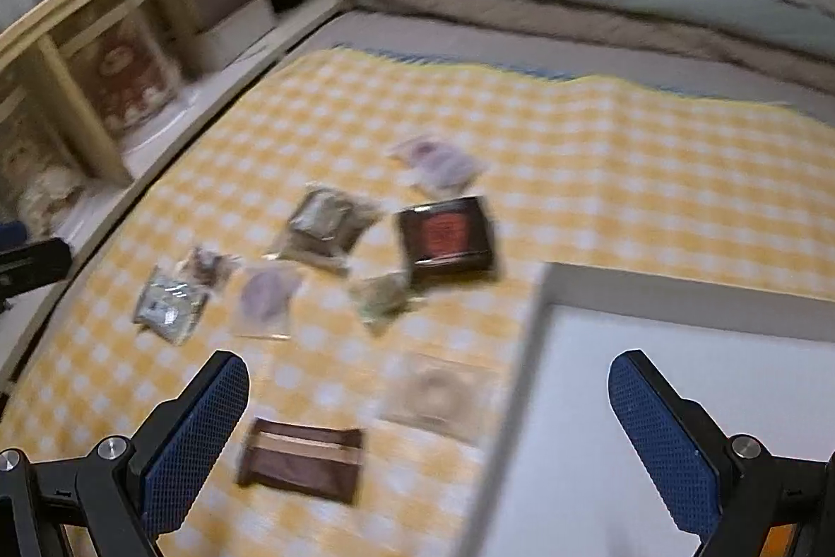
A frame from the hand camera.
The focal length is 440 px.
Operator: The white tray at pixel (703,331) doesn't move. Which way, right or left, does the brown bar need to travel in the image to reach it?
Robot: right
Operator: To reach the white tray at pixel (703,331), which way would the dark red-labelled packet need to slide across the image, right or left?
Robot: right
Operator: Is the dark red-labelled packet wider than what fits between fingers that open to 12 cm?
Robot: nope
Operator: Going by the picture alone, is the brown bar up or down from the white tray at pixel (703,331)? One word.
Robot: down
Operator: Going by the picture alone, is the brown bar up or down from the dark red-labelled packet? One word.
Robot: down
